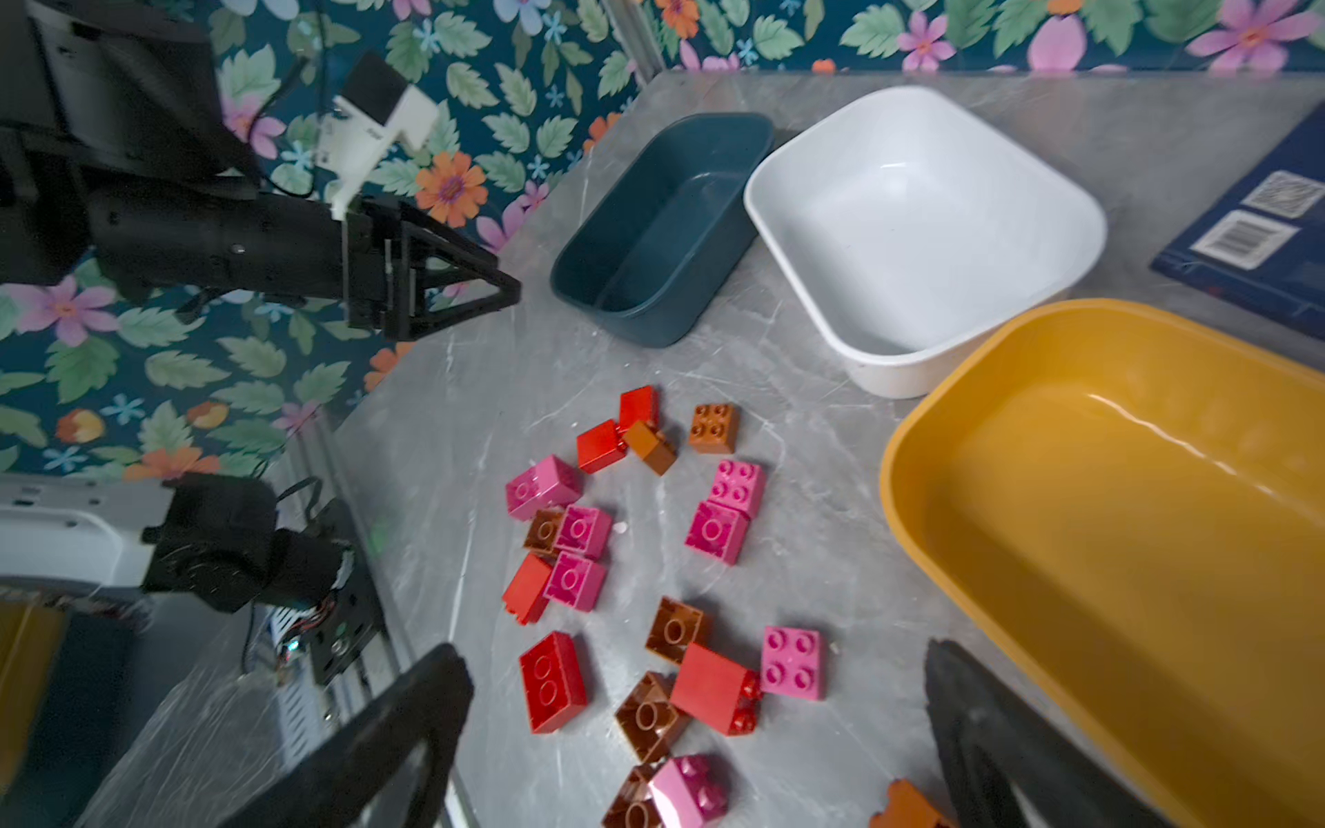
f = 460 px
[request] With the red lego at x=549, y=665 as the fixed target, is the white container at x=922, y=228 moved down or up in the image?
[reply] Down.
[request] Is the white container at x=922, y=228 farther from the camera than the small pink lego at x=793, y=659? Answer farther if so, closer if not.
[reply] Farther.
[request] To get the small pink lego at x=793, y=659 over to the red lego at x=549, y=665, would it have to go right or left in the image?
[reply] Left.
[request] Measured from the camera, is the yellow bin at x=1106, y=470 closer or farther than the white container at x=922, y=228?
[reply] Closer.
